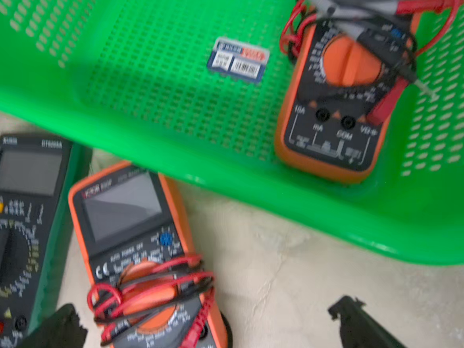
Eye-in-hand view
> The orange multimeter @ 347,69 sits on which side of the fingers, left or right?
Right
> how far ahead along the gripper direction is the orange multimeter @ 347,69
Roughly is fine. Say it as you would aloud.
Fifteen centimetres
